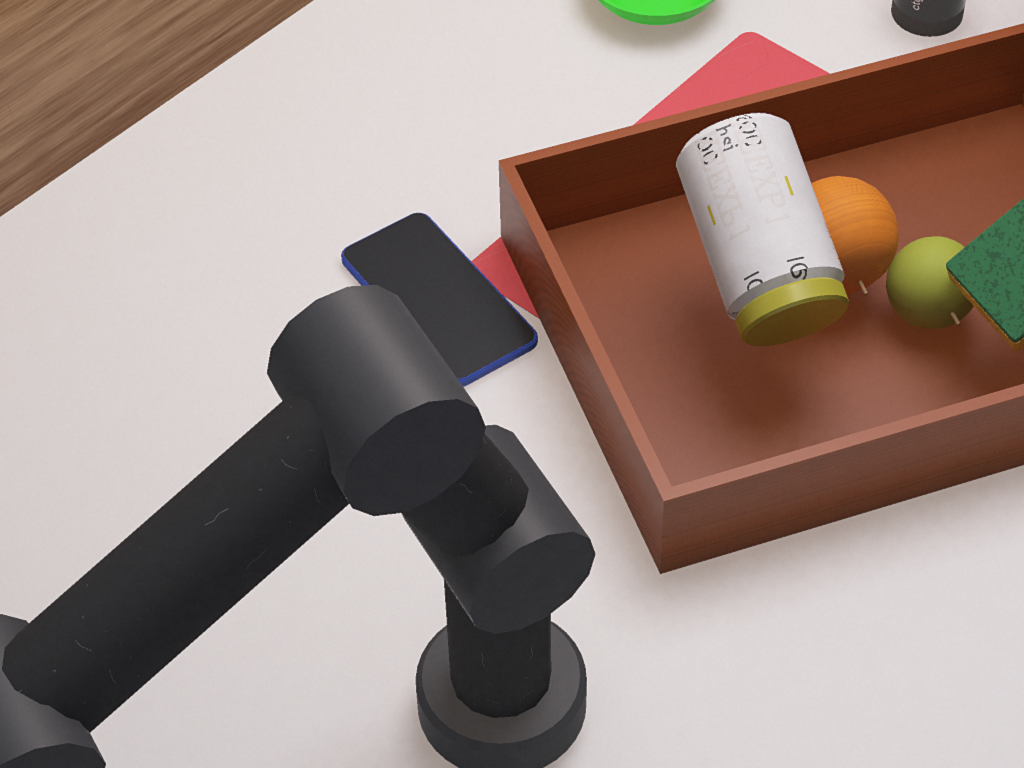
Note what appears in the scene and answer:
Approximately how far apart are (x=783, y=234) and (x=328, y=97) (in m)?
0.419

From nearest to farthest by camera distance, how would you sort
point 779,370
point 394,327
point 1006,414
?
point 394,327 → point 1006,414 → point 779,370

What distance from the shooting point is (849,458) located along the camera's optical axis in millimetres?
1479

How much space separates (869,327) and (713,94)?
0.800 ft

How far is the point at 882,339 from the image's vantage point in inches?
63.65

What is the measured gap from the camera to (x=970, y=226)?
1.680 metres

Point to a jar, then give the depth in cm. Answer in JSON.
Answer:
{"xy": [762, 229], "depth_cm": 150.9}

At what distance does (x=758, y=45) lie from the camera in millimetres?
1803

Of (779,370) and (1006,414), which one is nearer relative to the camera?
(1006,414)

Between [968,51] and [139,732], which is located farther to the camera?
[968,51]

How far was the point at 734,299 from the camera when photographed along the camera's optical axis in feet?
4.979

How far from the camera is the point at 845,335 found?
1620mm

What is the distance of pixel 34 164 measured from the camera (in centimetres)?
190.4

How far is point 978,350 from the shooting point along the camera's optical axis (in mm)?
1609

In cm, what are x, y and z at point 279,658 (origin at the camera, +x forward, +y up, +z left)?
(147.1, -16.5, 14.0)

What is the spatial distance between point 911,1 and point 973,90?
101 millimetres

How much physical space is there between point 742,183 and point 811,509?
0.206m

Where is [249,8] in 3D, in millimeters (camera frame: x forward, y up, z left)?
(2000, 306, 214)
